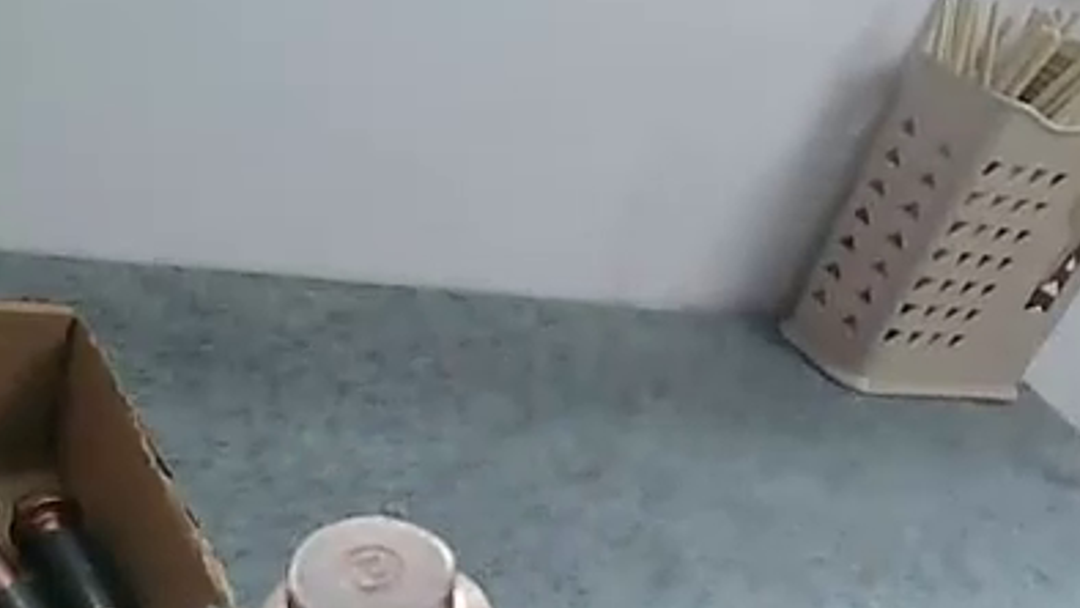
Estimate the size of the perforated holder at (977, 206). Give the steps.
Physical span ≈ 15.2 cm
Edges: (904, 393), (1038, 114)
Apparent span = √((1038 - 904)² + (393 - 114)²) = 310 px
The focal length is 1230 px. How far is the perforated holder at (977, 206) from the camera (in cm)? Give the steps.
Distance = focal length × physical span / apparent span = 1230 × 15.2 / 310 = 60.3 cm
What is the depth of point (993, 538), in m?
0.555
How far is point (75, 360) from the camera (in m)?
0.363
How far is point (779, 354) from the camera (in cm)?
65.5
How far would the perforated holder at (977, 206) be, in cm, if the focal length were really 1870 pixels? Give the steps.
Distance = focal length × physical span / apparent span = 1870 × 15.2 / 310 = 91.7 cm
